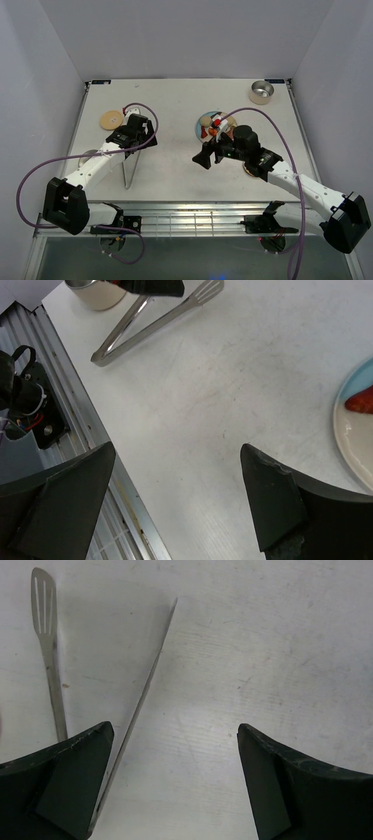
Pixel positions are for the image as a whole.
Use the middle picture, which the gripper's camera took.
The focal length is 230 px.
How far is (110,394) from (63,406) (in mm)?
112

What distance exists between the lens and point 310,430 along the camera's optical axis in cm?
29.5

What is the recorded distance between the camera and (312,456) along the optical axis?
28.6 centimetres

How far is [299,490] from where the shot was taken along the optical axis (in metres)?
0.077

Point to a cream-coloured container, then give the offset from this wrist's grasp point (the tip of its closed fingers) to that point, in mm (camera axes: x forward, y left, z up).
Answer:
[96,294], offset (288, 168, 267)

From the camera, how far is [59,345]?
513 mm

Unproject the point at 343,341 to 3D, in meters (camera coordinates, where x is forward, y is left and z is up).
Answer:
(0.311, -0.217, 0.113)

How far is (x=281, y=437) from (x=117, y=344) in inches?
13.48

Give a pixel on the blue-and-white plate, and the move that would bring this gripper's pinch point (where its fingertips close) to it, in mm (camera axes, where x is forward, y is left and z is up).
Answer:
[349, 434], offset (130, -207, 4)

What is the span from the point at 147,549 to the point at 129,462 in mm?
130

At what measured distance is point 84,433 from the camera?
42.0 cm

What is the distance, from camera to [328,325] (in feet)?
1.061

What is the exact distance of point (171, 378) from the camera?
1.256 ft

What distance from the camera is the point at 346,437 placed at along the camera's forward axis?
0.915ft

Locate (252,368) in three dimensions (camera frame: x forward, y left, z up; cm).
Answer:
(34.2, -9.9, 8.2)

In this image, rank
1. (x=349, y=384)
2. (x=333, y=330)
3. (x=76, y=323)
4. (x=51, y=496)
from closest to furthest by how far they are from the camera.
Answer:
1. (x=51, y=496)
2. (x=349, y=384)
3. (x=333, y=330)
4. (x=76, y=323)

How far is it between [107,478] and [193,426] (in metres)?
0.219

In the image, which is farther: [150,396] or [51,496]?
[150,396]

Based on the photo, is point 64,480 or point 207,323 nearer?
point 64,480
